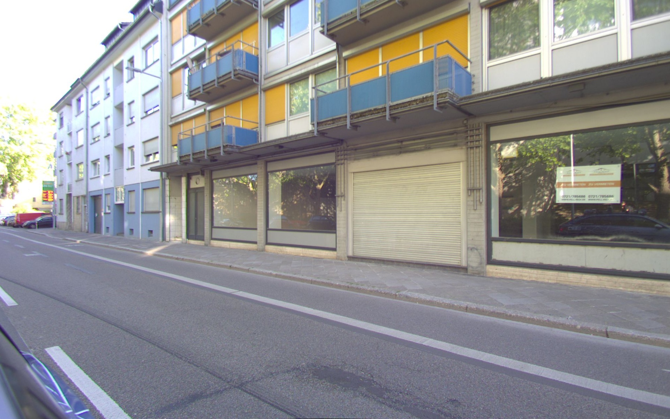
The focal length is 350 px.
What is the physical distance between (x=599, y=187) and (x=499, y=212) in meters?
2.02

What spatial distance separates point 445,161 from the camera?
8.49m

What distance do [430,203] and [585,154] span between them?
276 inches

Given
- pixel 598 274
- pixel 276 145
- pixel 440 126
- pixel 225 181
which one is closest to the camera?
pixel 598 274

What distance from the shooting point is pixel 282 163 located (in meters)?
12.6

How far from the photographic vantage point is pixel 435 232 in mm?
8670

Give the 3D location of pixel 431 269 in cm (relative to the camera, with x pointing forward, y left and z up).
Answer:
(868, -253, -147)

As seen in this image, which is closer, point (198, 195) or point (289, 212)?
point (198, 195)

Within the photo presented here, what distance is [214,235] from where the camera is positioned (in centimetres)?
1557

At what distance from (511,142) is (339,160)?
4701 mm

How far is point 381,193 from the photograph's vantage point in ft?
32.0

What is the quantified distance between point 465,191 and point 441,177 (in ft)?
2.23

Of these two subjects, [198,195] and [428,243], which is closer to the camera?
[428,243]

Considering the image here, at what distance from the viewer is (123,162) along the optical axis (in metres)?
23.1

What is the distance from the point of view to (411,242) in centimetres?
910

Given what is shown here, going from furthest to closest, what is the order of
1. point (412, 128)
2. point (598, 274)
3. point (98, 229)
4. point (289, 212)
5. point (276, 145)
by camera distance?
point (98, 229)
point (289, 212)
point (276, 145)
point (412, 128)
point (598, 274)

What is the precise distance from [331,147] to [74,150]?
32.0 m

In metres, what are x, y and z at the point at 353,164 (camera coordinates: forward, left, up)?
(10.36, -0.71, 1.28)

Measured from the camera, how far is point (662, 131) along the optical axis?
6.75 metres

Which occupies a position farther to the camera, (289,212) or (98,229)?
(98,229)

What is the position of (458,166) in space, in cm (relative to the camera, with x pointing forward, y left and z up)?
(832, -306, 97)

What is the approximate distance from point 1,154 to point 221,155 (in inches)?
3441

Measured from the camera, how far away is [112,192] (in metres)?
24.8
